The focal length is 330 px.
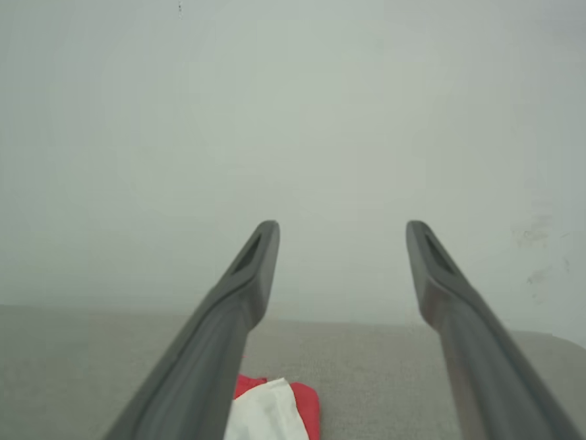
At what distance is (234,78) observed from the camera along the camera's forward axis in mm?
578

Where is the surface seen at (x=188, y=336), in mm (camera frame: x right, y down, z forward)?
(-22, 25, 72)

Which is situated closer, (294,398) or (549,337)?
(294,398)

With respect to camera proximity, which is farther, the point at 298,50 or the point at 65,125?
the point at 65,125

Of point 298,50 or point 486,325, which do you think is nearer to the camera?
point 486,325

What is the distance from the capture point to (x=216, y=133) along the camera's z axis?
609 millimetres

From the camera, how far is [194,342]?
71 mm

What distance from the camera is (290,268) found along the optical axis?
64.5 centimetres

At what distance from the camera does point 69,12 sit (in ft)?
2.000

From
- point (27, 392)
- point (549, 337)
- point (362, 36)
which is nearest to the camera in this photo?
point (27, 392)

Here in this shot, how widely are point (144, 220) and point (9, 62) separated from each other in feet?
1.287

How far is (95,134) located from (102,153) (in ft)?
0.119

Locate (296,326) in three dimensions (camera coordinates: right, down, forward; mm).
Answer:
(7, 155, 480)

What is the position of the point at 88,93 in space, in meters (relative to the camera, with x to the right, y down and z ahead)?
(-0.379, -0.237, 0.640)

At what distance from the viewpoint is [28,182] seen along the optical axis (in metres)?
0.713

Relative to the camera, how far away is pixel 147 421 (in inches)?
2.25

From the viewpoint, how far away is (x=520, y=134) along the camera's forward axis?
498mm

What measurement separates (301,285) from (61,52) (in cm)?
62.7

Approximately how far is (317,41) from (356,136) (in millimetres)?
172

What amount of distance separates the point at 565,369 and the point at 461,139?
37.4 centimetres

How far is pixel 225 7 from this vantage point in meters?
0.553

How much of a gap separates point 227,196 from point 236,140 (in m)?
0.107

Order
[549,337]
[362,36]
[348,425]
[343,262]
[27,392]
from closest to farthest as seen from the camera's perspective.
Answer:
[348,425] < [27,392] < [549,337] < [362,36] < [343,262]
